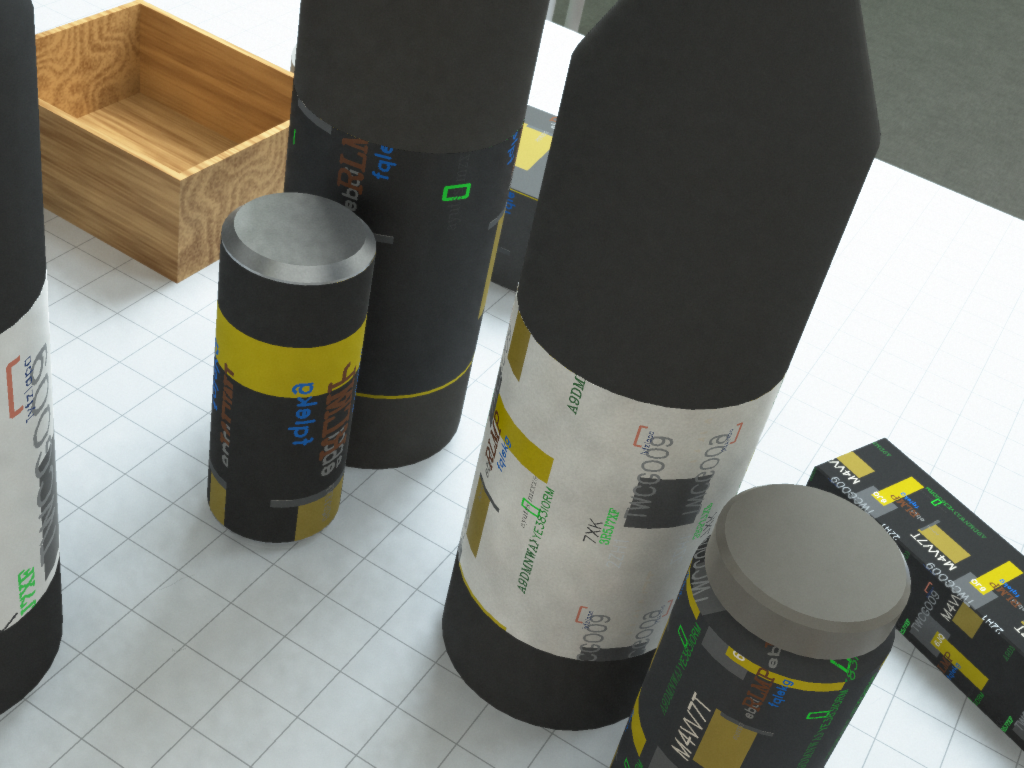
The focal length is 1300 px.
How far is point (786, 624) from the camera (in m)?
0.34
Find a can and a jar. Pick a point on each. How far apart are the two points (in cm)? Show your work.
Can: at (286, 363), depth ≈ 45.0 cm
Jar: at (770, 636), depth ≈ 34.4 cm
Difference in the image plane ≈ 16.4 cm
Depth difference = 45.0 - 34.4 = 10.6 cm
Straight-line distance = sqrt(difference in the image plane^2 + depth difference^2) = sqrt(16.4^2 + 10.6^2) = 19.5 cm
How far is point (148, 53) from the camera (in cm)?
73.8
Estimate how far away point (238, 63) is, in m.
0.70
